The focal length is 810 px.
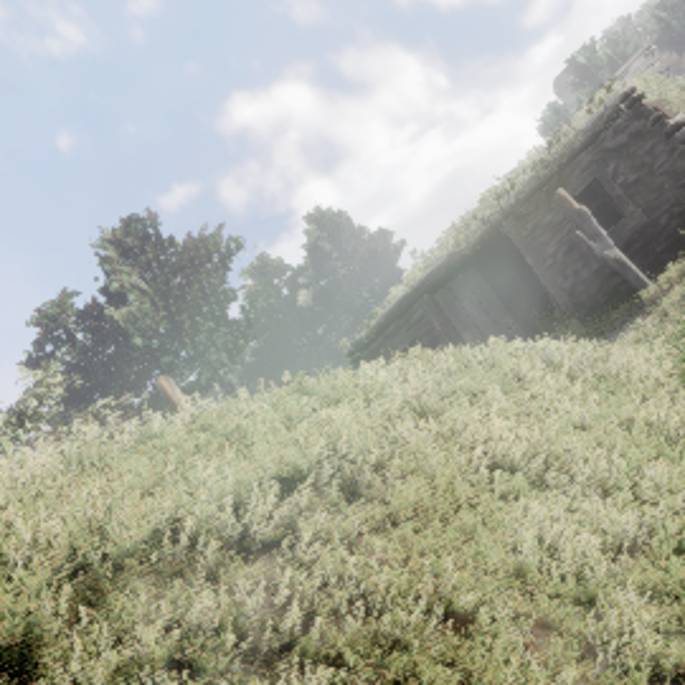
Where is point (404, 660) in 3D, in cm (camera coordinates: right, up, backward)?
(27, -119, -348)

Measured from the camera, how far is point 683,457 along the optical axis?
5.22 m

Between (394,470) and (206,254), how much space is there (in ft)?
101

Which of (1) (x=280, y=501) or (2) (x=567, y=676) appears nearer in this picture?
(2) (x=567, y=676)

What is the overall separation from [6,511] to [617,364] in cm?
464

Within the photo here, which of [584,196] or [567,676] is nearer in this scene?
[567,676]

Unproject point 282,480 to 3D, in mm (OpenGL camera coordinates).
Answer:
(-286, -675, -4562)

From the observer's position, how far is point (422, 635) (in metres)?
3.63

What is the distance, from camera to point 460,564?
4.03m

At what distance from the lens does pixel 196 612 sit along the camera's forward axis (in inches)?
139

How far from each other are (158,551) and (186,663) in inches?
22.6

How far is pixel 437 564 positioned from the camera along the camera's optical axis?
159 inches

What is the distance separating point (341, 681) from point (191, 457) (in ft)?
4.67

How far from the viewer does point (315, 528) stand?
4241 millimetres

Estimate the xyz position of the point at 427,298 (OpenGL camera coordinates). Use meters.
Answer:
(1.80, 1.00, -16.78)

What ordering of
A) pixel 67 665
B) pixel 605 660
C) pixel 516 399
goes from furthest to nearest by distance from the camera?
pixel 516 399 > pixel 605 660 > pixel 67 665

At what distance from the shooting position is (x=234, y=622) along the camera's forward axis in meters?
3.62

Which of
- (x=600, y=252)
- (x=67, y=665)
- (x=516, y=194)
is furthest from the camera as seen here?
(x=516, y=194)

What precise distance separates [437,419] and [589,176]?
9896 mm

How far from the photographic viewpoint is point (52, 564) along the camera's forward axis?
3.80 m

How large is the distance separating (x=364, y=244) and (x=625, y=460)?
165 feet

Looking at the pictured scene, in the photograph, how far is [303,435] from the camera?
4.61m
